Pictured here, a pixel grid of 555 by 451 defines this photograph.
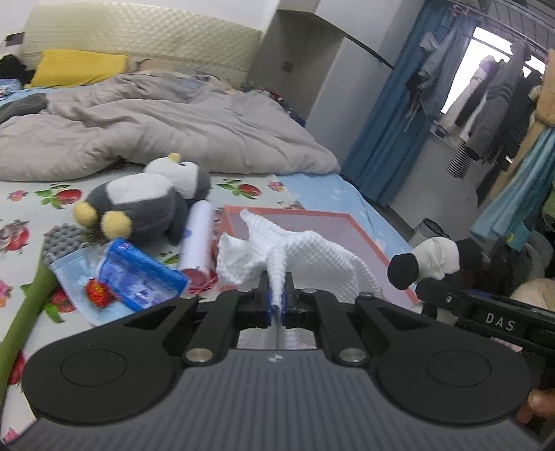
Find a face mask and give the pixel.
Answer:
(69, 274)

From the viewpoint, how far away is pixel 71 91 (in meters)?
0.765

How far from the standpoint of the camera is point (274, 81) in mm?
2053

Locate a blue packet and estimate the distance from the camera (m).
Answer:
(139, 278), 0.355 m

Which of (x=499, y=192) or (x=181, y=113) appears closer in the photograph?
(x=181, y=113)

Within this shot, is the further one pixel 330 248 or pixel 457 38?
pixel 457 38

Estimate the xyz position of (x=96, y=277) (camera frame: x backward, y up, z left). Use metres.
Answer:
(-0.310, -0.089, 0.266)

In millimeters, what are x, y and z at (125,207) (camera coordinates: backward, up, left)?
(-381, 16, 252)

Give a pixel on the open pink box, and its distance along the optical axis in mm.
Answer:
(358,231), 574 mm

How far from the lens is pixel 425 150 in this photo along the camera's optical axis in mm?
2093

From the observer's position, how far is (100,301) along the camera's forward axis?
0.309 metres

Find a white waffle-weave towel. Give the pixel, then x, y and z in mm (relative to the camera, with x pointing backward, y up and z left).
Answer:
[305, 253], at (-169, -24, -19)

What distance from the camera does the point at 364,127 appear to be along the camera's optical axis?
2354 millimetres

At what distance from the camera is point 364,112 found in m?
2.246

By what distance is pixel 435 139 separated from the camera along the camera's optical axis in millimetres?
1981

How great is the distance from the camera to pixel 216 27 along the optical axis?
148.1cm

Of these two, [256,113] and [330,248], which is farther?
[256,113]

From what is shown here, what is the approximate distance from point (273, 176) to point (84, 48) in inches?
62.81

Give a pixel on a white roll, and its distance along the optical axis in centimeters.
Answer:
[198,239], 46.0 centimeters

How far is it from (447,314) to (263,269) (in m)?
0.151

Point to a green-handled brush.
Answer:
(31, 302)

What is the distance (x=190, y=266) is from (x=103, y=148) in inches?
15.18

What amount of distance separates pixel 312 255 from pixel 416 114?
2165 millimetres
